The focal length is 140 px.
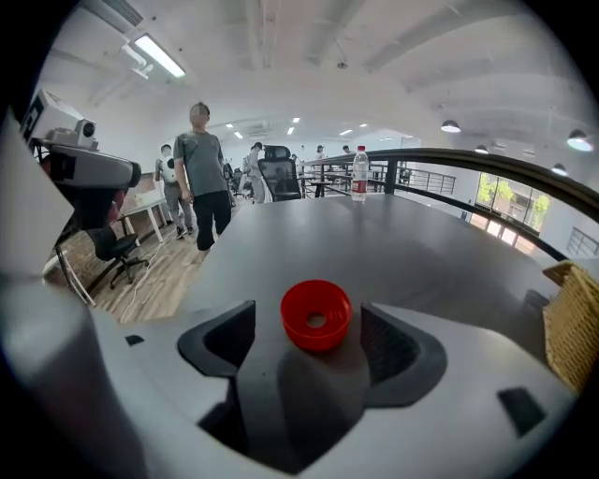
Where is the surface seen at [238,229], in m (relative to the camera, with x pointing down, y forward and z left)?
(-0.017, 0.374, 0.186)

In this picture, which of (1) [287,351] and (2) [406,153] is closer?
(1) [287,351]

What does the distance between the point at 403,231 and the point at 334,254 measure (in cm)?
21.6

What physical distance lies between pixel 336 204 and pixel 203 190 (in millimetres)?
1176

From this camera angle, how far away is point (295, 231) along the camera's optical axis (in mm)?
348

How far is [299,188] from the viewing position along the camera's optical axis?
159.7cm

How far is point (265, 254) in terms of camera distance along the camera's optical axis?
263 mm

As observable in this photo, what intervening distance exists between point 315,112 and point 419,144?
11.977ft

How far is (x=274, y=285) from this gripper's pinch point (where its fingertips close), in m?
0.096

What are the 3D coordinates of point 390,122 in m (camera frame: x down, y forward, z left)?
(-3.262, 3.006, -2.465)

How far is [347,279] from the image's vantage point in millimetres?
197

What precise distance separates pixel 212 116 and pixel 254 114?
981 mm

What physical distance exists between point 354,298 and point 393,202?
0.580m

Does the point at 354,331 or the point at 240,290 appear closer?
the point at 354,331

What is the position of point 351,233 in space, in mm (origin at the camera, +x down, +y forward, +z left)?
(-6, 325, -111)

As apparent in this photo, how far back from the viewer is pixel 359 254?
247 millimetres

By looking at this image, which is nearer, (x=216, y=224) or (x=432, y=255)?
(x=432, y=255)

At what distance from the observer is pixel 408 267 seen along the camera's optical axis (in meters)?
0.204

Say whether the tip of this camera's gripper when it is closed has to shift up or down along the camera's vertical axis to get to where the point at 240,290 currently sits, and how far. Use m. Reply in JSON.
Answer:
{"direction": "down", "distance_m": 0.025}

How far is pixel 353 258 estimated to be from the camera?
0.239m

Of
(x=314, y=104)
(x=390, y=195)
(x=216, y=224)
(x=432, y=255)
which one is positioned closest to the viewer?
(x=432, y=255)

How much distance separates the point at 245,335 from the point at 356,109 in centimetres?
450.4

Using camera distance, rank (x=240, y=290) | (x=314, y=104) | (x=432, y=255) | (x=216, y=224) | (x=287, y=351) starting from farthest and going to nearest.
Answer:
(x=314, y=104) → (x=216, y=224) → (x=432, y=255) → (x=240, y=290) → (x=287, y=351)

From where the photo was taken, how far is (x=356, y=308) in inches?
5.99

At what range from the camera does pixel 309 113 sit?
9.068ft

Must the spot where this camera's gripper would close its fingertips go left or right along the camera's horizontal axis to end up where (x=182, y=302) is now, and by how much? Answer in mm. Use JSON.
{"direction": "left", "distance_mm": 169}

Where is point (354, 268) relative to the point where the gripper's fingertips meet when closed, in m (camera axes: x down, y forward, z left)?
(-0.001, 0.110, -0.087)
